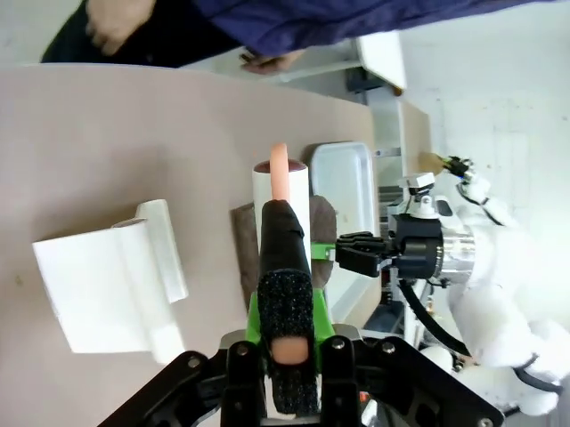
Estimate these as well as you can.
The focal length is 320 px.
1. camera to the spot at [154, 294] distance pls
Roughly 20.1 centimetres from the viewpoint.
